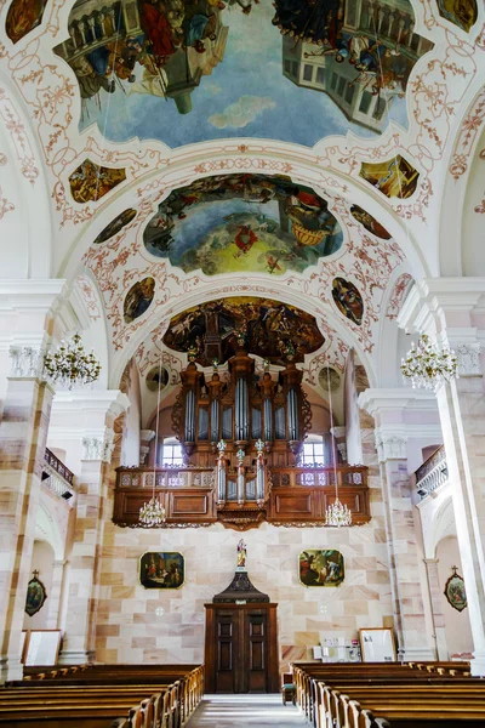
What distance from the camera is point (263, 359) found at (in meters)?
20.9

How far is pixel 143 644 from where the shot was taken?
52.4ft

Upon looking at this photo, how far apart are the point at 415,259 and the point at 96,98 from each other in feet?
21.0

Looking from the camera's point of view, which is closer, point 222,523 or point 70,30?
point 70,30

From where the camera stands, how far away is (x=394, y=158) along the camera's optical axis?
12023 mm

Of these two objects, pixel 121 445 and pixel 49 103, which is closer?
pixel 49 103

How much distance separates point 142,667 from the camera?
12.8 meters

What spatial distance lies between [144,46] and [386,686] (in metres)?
10.0

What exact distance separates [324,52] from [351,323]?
784 cm

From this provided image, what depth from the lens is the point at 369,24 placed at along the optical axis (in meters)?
10.3

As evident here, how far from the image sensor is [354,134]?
12.1 m

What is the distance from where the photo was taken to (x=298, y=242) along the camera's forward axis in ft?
53.6

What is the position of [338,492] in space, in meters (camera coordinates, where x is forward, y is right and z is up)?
(17.23, 2.57, -3.41)

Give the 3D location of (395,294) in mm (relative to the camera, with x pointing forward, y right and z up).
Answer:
(15414, 3658, 1663)

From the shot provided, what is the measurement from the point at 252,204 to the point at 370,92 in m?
4.70

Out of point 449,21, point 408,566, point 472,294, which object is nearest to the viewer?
point 449,21

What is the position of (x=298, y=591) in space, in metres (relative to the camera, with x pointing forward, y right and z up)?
(16.41, 1.43, -5.77)

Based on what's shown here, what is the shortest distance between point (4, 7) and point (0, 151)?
106 inches

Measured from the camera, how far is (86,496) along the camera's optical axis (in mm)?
16375

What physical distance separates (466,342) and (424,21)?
5119 millimetres

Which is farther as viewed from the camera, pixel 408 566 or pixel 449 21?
pixel 408 566

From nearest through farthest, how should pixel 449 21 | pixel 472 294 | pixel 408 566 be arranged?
pixel 449 21 → pixel 472 294 → pixel 408 566

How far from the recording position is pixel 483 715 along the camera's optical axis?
4.80m
